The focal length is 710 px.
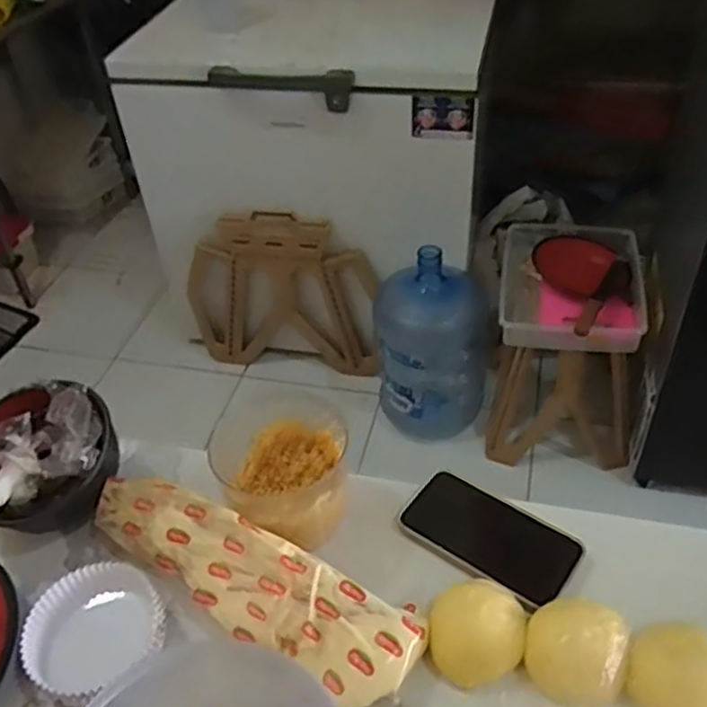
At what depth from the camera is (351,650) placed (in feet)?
1.717

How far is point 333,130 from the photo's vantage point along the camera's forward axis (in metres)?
1.566

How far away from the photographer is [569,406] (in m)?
1.679

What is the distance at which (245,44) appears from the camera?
156.5 centimetres

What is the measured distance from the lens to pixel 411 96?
4.829 ft

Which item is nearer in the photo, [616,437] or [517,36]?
[616,437]

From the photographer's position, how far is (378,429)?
5.994ft

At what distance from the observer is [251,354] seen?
2.055 metres

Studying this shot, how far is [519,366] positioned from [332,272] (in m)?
0.515

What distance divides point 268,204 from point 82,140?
1.297m

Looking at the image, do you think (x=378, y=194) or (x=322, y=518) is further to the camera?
(x=378, y=194)

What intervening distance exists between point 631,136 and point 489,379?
33.60 inches

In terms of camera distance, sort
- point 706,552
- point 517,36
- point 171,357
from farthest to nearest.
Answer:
point 517,36 → point 171,357 → point 706,552

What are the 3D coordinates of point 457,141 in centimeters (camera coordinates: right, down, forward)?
(22.3, -45.4, 151.8)

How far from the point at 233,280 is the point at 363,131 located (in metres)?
0.556

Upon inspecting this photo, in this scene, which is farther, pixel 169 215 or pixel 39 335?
pixel 39 335

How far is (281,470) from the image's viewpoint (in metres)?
0.664

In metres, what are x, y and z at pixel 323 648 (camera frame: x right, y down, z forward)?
(-0.022, 0.223, 0.539)

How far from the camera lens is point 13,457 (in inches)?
24.31

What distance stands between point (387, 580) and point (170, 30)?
1.433m

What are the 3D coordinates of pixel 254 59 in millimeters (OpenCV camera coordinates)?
(-213, -632, 1528)

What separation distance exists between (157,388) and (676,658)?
175.8 centimetres

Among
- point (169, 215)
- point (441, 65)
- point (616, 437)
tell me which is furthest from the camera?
point (169, 215)
